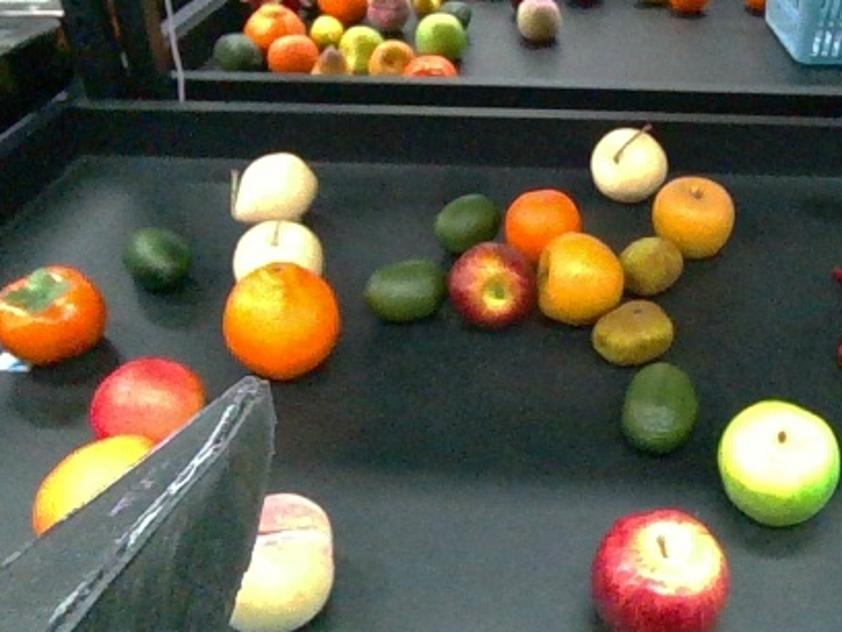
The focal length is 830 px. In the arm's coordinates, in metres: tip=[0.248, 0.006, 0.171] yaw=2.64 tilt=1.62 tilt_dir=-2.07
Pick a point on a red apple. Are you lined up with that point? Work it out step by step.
Red apple: at (659, 577)
Spot straight below the gripper: below the picture
Gap right in the picture ≈ 0.058 m
Gap up in the picture ≈ 0.259 m
Picture right, in the arm's axes = (cos(yaw), sin(yaw)) = (cos(2.64), sin(2.64)) = (-0.877, 0.481)
Picture up, in the arm's axes = (-sin(yaw), cos(yaw)) = (-0.481, -0.877)
Move = gap right × picture right + gap up × picture up = 0.058 × (-0.877, 0.481) + 0.259 × (-0.481, -0.877) = (-0.175, -0.199) m
Target = tip + move = (0.248, 0.006) + (-0.175, -0.199) = (0.073, -0.193) m
Distance to move = √((-0.175)² + (-0.199)²) = 0.265 m
Lined up (within 0.02 m)? 0.265 ≥ 0.02, so no
